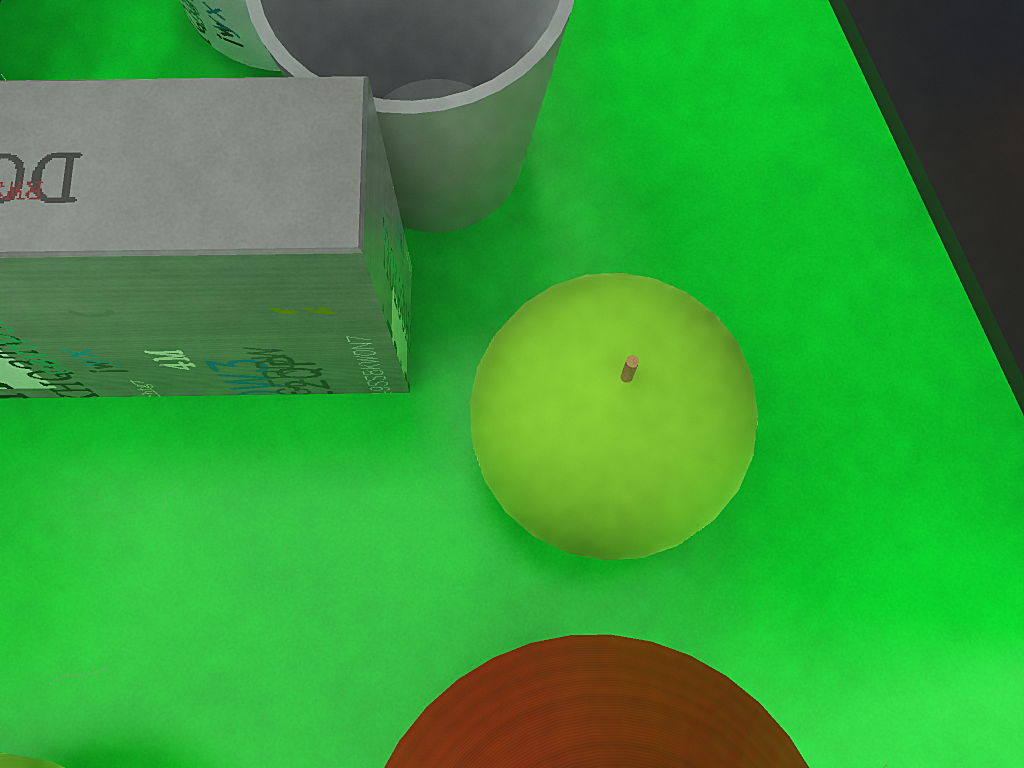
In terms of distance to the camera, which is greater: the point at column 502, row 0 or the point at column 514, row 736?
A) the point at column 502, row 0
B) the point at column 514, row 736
A) the point at column 502, row 0
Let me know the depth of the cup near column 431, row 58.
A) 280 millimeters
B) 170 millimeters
A) 280 millimeters
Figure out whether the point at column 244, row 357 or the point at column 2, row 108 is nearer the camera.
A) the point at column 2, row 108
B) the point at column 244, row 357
A) the point at column 2, row 108
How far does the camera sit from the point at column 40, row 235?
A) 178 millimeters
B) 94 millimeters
A) 178 millimeters
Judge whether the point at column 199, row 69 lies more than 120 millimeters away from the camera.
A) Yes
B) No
A) Yes
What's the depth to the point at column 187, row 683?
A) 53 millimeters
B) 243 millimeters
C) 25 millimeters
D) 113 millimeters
B) 243 millimeters
